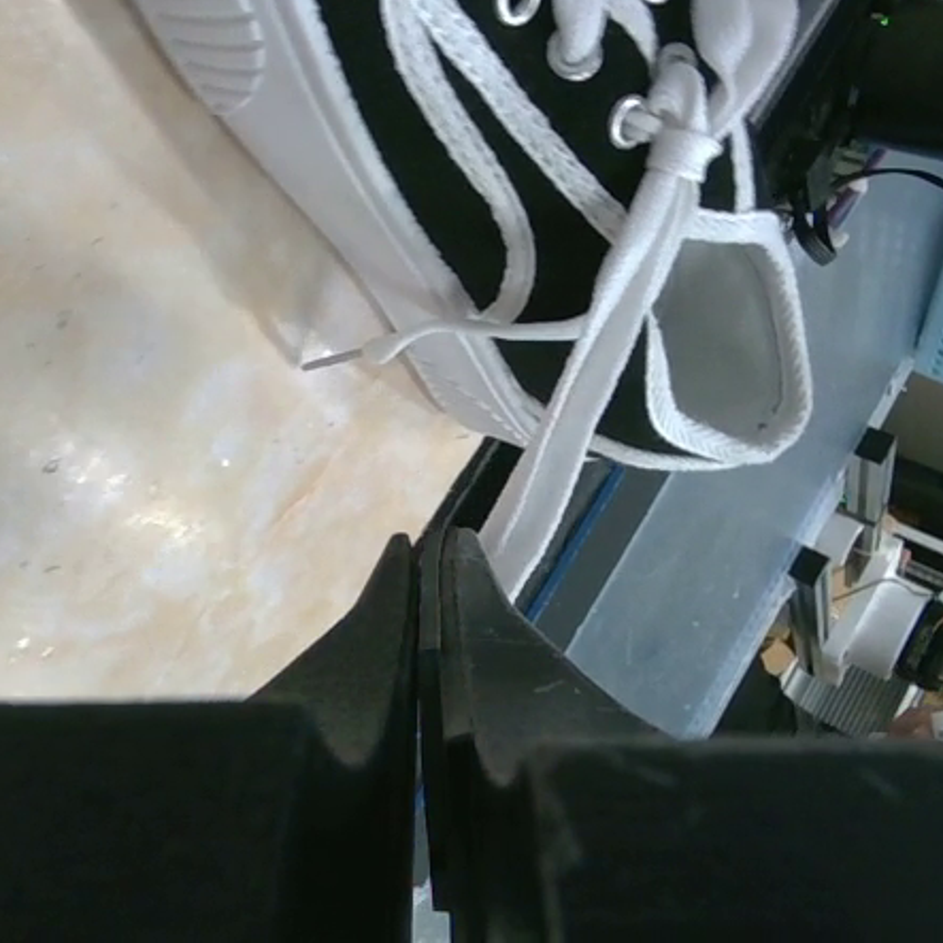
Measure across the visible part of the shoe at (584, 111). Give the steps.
Physical size ~ 9.6 cm
Opposite edges: (334, 243), (796, 1)
Apparent size = sqrt((796 - 334)**2 + (243 - 1)**2) = 522 px
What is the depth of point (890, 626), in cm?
96.7
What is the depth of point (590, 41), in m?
0.147
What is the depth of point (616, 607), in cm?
45.3
